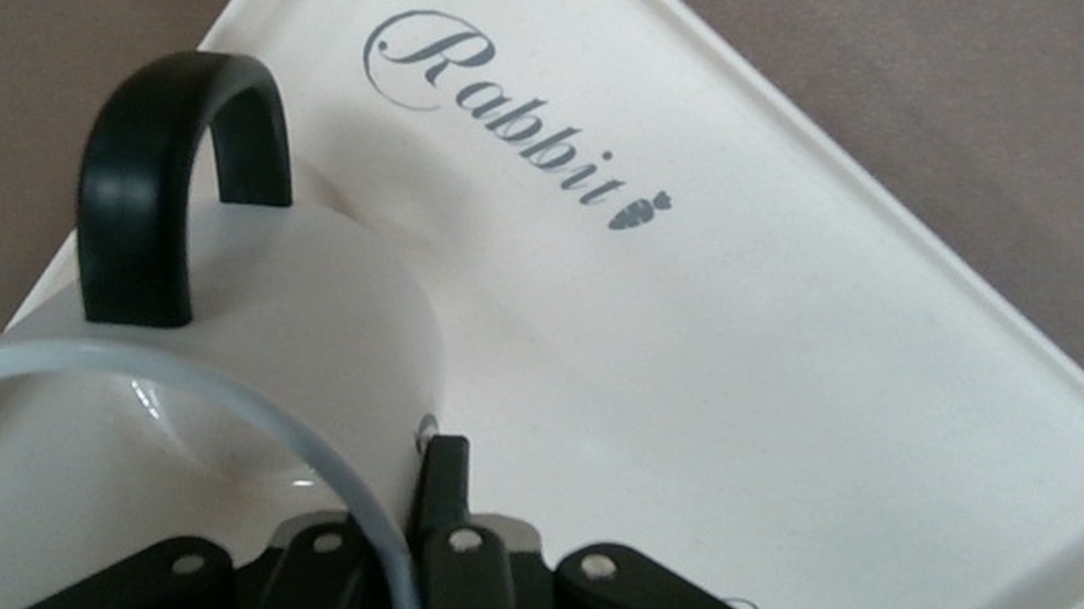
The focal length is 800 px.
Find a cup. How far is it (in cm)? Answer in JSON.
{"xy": [230, 378], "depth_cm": 10.9}
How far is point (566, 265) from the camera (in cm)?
21.4
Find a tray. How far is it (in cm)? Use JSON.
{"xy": [725, 368], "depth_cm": 22.5}
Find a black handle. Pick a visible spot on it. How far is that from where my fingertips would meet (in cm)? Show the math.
Where the fingertips would meet: pixel (418, 509), depth ~ 16.4 cm
Black handle: pixel (139, 157), depth ~ 11.1 cm
Ahead = object depth - fingertip depth = 11.1 - 16.4 = -5.3 cm
Right of the fingertips ~ -3.5 cm
Down from the fingertips ~ -6.9 cm
Total distance = sqrt(ahead**2 + right**2 + down**2) = sqrt((-5.3)**2 + (-3.5)**2 + (-6.9)**2) = 9.4 cm
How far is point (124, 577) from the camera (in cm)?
10.8
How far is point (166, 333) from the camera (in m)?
0.115
